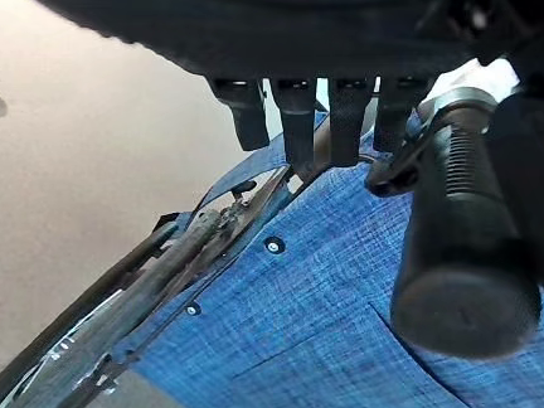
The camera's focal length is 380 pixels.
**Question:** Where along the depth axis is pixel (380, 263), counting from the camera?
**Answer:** 24.1 centimeters

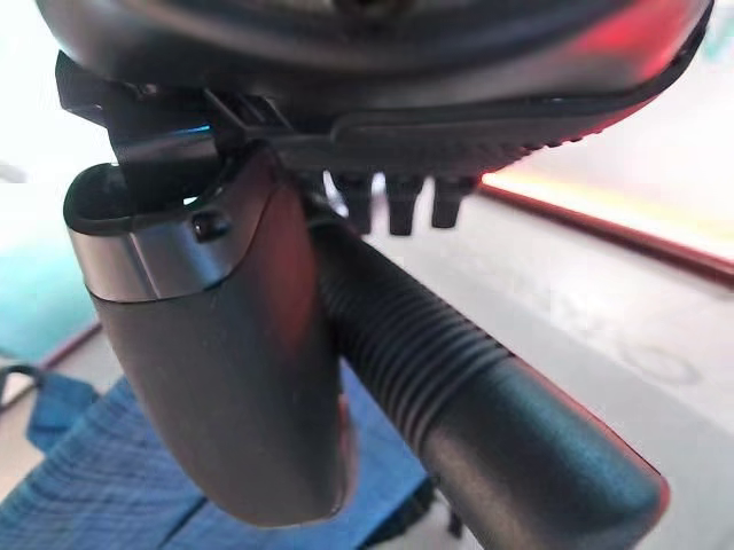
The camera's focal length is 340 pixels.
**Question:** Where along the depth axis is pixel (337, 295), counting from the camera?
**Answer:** 8.7 centimeters

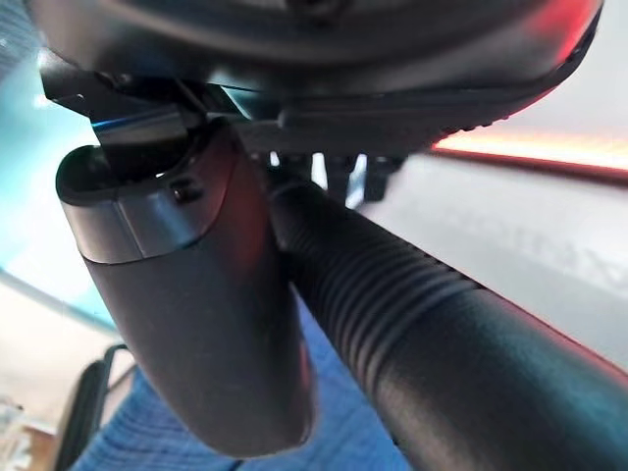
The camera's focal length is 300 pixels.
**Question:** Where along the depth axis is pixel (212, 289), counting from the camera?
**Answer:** 6.3 centimeters

